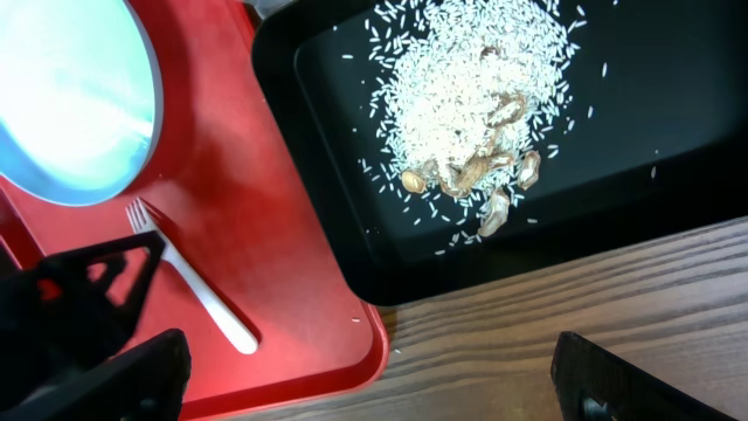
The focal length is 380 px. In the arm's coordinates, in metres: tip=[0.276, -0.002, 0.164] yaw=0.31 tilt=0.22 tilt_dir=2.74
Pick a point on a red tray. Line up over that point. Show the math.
Red tray: pixel (219, 180)
Where the gripper would land: (415, 192)
Error right in the image ≈ -0.147 m
Error up in the image ≈ 0.002 m
Image right, in the arm's axes = (cos(yaw), sin(yaw)) = (cos(0.31), sin(0.31)) = (0.952, 0.305)
Image up, in the arm's axes = (-sin(yaw), cos(yaw)) = (-0.305, 0.952)
Move = error right * image right + error up * image up = -0.147 * (0.952, 0.305) + 0.002 * (-0.305, 0.952) = (-0.141, -0.043) m
New position = tip + move = (0.276, -0.002) + (-0.141, -0.043) = (0.135, -0.045) m
Length of the move = sqrt((-0.141)^2 + (-0.043)^2) = 0.147 m
Lined up already (within 0.02 m)? 0.147 >= 0.02, so no
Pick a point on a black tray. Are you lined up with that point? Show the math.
Black tray: pixel (669, 99)
Where the gripper would land: (415, 192)
Error right in the image ≈ 0.142 m
Error up in the image ≈ 0.062 m
Image right, in the arm's axes = (cos(yaw), sin(yaw)) = (cos(0.31), sin(0.31)) = (0.952, 0.305)
Image up, in the arm's axes = (-sin(yaw), cos(yaw)) = (-0.305, 0.952)
Move = error right * image right + error up * image up = 0.142 * (0.952, 0.305) + 0.062 * (-0.305, 0.952) = (0.116, 0.102) m
New position = tip + move = (0.276, -0.002) + (0.116, 0.102) = (0.392, 0.100) m
Length of the move = sqrt(0.116^2 + 0.102^2) = 0.154 m
Lined up (within 0.02 m)? 0.154 >= 0.02, so no
